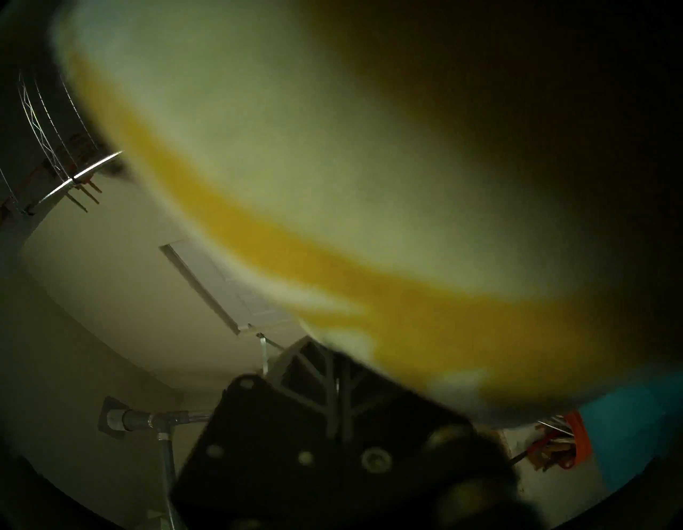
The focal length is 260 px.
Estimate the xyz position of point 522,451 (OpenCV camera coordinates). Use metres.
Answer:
(0.887, 0.912, 1.034)

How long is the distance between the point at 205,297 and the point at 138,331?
709 millimetres

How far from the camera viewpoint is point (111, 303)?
4.747ft

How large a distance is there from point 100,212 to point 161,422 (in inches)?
55.26

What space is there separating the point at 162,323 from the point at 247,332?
576 mm

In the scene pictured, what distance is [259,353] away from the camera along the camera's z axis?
1.945 meters

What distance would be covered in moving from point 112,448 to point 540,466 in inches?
108.43

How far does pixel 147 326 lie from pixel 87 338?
58.0 cm

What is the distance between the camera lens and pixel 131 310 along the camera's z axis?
1509 mm

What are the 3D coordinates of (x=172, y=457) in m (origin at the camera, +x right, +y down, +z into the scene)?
(-1.067, 1.236, 1.378)

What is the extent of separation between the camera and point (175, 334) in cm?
171.3

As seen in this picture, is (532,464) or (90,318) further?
(90,318)

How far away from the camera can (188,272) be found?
1372mm

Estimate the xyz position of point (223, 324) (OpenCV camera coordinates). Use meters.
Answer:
(-0.770, 0.410, 1.677)

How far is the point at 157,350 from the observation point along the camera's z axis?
1843 mm

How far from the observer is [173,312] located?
5.078 ft

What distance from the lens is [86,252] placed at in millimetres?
1167

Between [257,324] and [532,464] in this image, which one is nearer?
[532,464]

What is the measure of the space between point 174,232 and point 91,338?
4.599 feet

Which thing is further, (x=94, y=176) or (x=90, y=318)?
(x=90, y=318)

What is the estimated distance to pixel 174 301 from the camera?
1.483m
